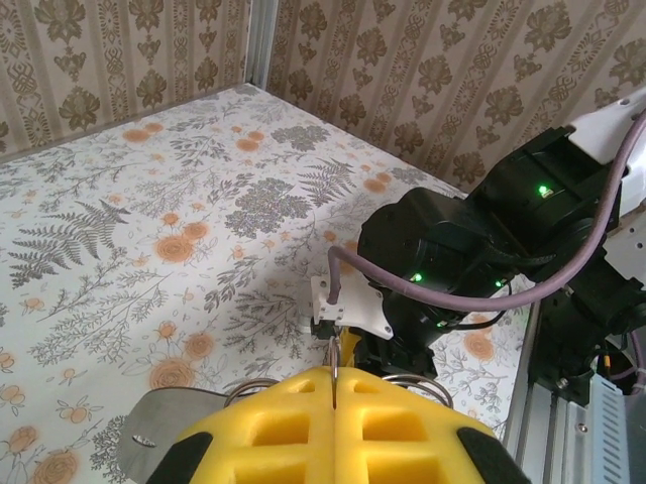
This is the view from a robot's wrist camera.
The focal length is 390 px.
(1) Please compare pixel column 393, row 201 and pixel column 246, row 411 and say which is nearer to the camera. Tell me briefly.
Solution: That would be pixel column 246, row 411.
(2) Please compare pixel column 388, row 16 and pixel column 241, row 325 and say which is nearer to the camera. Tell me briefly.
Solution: That would be pixel column 241, row 325.
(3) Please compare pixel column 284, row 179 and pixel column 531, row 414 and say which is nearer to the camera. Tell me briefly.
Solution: That would be pixel column 531, row 414.
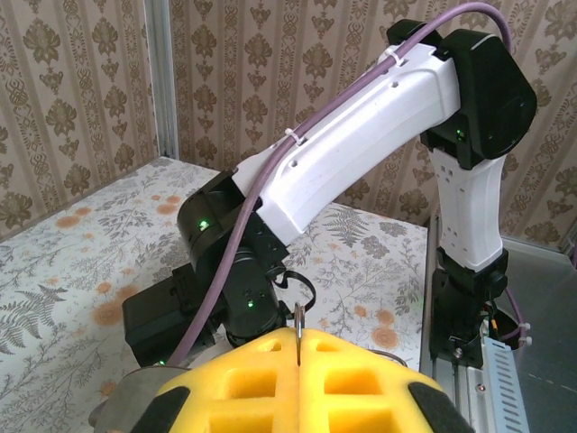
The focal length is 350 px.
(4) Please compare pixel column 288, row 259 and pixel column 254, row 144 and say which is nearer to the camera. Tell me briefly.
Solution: That would be pixel column 288, row 259.
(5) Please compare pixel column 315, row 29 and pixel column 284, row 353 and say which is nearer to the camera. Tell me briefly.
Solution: That would be pixel column 284, row 353.
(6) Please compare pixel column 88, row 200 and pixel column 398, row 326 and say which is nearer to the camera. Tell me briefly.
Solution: That would be pixel column 398, row 326.
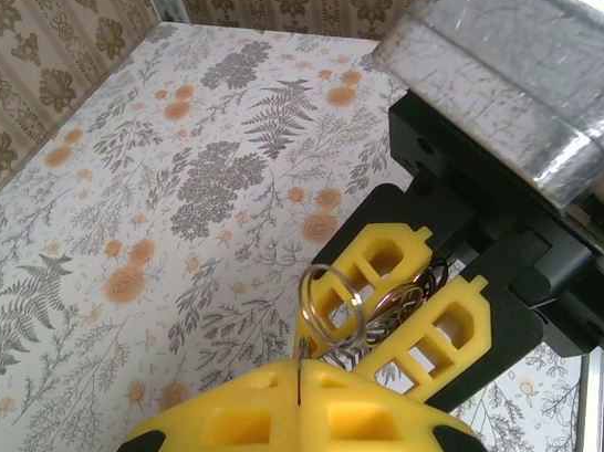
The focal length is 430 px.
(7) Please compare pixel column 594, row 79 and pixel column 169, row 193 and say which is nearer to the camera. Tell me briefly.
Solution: That would be pixel column 594, row 79.
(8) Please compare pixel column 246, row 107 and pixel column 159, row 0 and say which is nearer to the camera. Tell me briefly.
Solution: That would be pixel column 246, row 107.
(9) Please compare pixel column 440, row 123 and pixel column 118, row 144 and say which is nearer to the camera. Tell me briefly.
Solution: That would be pixel column 440, row 123.
